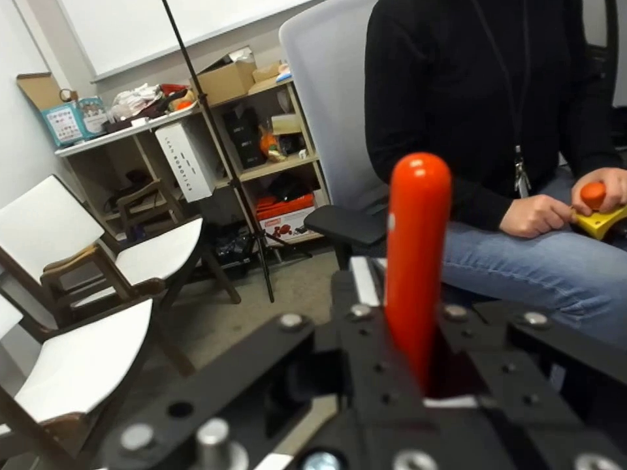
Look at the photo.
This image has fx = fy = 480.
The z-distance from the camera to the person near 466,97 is 95.3 cm.
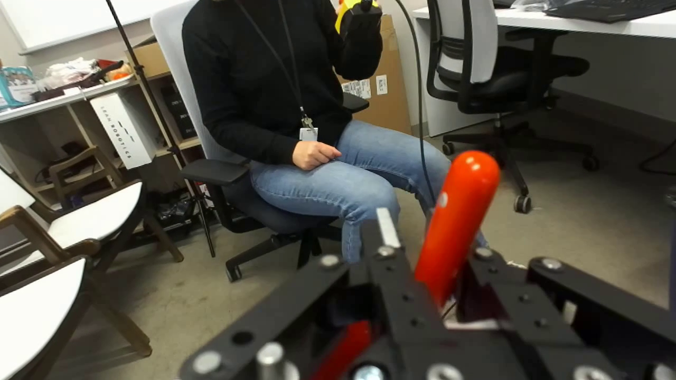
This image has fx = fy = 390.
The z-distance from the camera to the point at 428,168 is 101.7 cm.
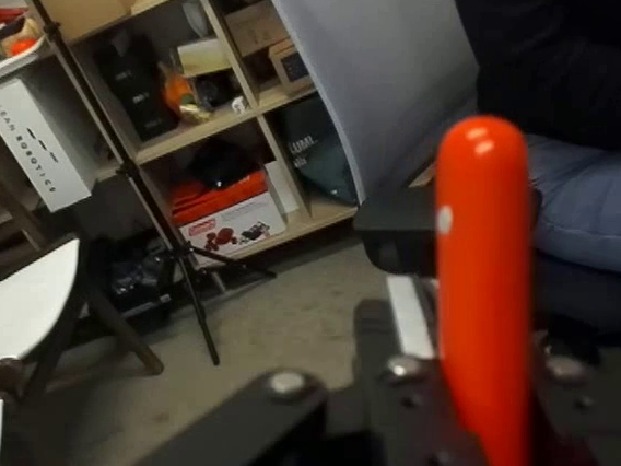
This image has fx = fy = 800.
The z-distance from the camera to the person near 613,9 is 95.6 cm.
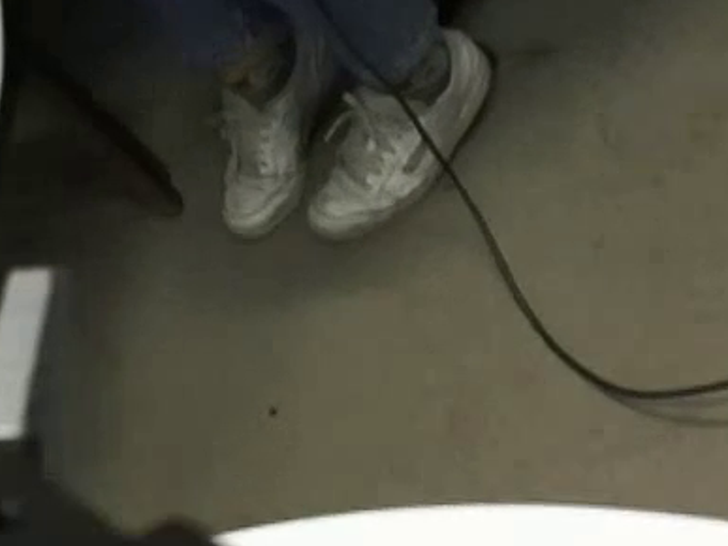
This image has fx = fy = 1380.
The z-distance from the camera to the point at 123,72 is 202.2 cm.
